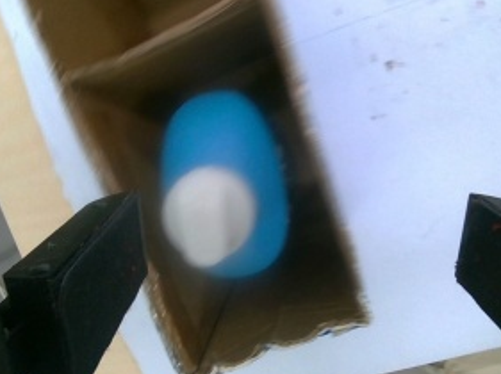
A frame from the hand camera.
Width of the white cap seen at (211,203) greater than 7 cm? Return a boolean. False
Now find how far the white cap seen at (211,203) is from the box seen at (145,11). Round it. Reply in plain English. About 24 cm, straight-line.
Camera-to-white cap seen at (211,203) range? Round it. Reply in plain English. Approximately 15 cm.
